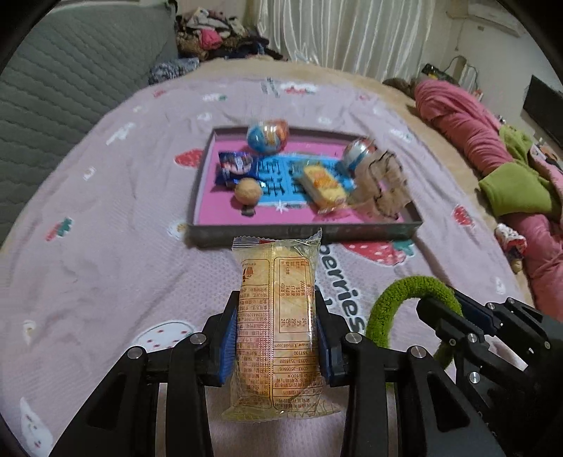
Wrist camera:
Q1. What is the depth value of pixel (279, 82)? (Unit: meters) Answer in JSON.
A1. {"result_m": 0.637}

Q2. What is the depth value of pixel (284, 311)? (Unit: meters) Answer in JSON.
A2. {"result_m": 0.096}

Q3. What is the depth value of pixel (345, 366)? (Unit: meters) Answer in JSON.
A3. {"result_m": 0.067}

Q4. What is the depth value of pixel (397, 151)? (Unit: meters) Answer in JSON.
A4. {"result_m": 0.413}

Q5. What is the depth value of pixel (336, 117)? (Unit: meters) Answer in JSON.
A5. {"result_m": 0.460}

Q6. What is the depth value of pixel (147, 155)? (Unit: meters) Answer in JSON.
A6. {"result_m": 0.321}

